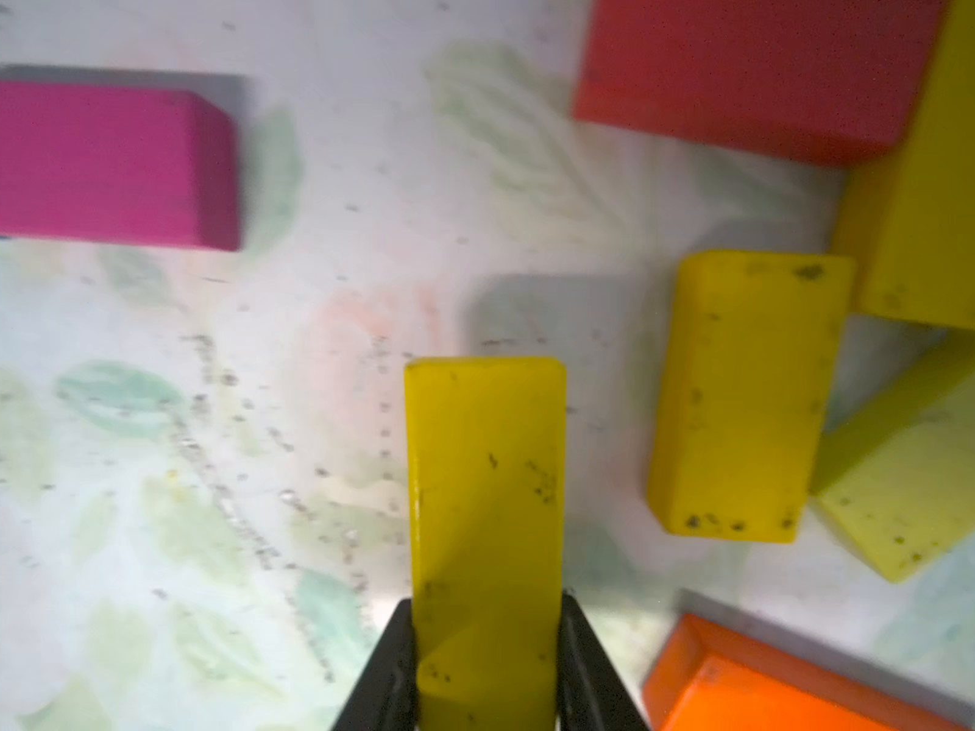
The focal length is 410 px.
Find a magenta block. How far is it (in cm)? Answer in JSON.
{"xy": [74, 165], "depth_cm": 8.5}
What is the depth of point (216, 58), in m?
0.09
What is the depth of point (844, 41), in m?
0.07
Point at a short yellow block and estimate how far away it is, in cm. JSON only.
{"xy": [487, 475], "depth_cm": 7.7}
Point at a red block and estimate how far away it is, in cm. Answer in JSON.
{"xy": [739, 77], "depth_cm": 7.5}
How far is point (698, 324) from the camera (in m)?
0.08
